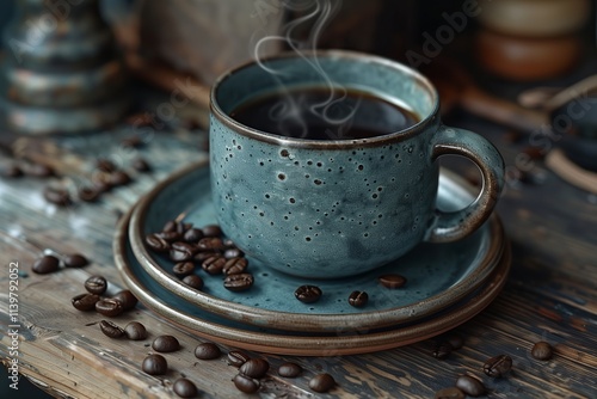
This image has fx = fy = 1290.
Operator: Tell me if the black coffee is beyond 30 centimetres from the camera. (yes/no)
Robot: Yes.
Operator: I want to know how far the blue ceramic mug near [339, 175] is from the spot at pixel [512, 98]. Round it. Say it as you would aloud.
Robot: Twenty-seven centimetres.
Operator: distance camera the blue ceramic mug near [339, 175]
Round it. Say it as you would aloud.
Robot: Forty-eight centimetres.
